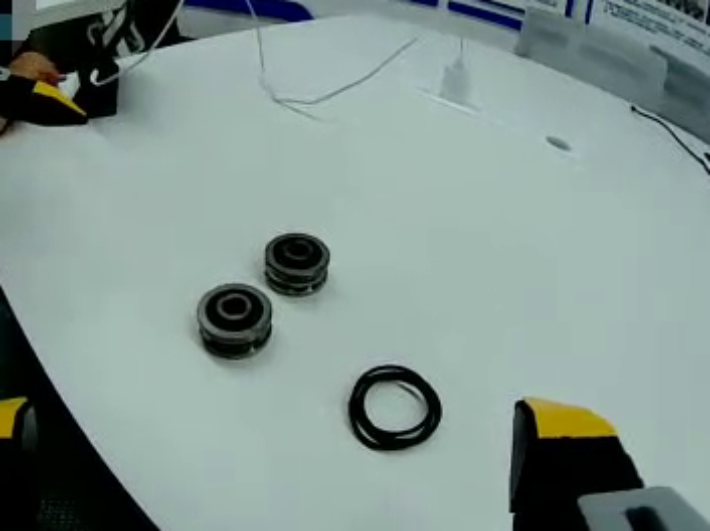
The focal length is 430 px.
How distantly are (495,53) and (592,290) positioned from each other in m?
0.884

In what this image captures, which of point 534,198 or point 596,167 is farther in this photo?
point 596,167

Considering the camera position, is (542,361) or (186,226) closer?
(542,361)

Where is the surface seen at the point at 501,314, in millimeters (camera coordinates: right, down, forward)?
(101, 35, 279)

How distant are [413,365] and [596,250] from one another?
23.2 cm

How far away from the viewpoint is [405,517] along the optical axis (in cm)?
17.2

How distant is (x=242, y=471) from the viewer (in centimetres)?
17.7

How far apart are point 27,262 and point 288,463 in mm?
228

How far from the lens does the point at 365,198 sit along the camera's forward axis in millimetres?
360

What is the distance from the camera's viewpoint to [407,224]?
33.9cm

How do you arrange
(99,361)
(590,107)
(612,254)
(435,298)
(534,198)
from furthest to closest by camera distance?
(590,107) > (534,198) > (612,254) > (435,298) > (99,361)

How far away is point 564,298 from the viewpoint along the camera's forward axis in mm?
299

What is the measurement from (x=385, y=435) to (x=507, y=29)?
2311mm

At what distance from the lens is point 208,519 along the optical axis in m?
0.155

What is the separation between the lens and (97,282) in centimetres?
24.0

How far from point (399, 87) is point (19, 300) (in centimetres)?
56.7

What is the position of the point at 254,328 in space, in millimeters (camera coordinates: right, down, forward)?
(-52, 34, 217)

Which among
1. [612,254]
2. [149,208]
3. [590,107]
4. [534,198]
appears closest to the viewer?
[149,208]

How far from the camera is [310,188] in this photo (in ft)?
1.184

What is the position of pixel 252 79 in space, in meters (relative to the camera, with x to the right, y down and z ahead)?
(-0.143, -0.268, 0.559)

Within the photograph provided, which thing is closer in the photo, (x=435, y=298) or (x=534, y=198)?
(x=435, y=298)

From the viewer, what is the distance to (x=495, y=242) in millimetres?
340

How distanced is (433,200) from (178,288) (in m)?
0.230
